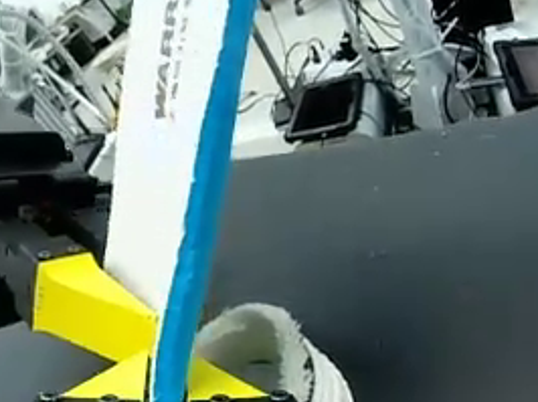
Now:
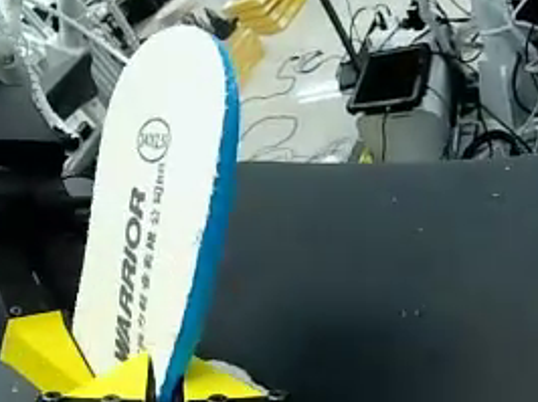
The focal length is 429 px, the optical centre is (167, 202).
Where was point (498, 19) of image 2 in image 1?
[428, 42]
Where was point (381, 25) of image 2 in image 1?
[314, 59]
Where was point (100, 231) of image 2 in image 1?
[120, 155]
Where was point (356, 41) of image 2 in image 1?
[291, 77]
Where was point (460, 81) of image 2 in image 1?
[392, 106]
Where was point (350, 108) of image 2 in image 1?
[288, 137]
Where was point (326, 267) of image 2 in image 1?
[293, 235]
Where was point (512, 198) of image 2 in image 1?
[452, 157]
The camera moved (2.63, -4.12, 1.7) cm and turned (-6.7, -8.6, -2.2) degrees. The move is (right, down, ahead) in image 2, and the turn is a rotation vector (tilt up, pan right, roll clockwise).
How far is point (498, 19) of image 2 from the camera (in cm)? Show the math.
Match in image 1: (428, 42)
Lens distortion: too large to triangulate
Estimated depth ~ 65.6 cm
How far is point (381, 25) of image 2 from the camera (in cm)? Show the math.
Match in image 1: (314, 59)
Lens distortion: too large to triangulate
Estimated depth ~ 108.1 cm
